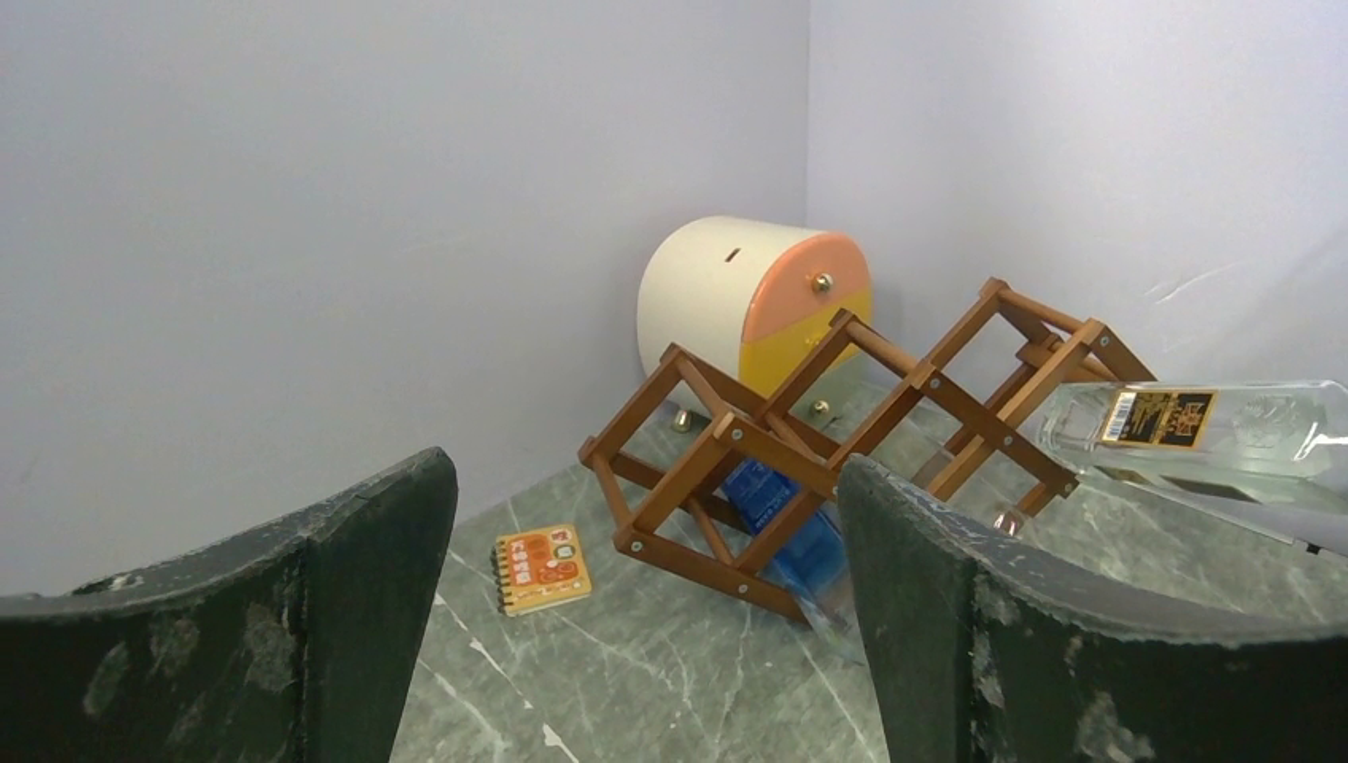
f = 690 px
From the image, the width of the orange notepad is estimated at 8.1 cm.
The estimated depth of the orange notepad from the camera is 66.6 cm.
